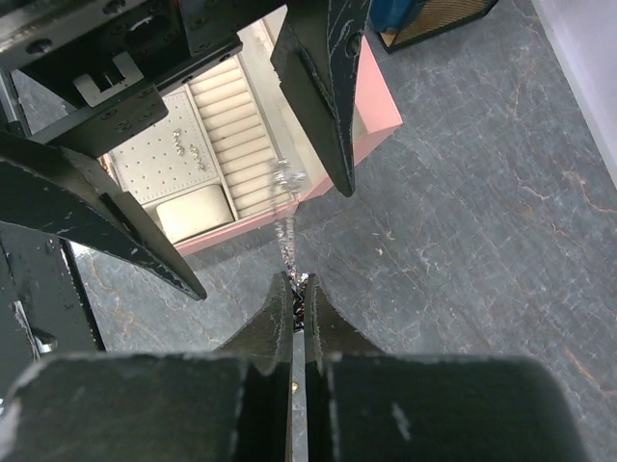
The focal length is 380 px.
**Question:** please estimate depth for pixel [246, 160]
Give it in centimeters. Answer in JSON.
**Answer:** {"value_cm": 40.9}

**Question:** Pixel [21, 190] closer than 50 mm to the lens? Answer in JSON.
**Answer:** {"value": false}

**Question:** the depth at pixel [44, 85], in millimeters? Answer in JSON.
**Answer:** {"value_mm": 118}

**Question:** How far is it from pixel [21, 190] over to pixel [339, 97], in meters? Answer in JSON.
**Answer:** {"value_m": 0.109}

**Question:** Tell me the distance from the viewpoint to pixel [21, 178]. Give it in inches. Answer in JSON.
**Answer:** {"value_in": 3.8}

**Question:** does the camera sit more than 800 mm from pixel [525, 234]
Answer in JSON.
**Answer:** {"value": false}

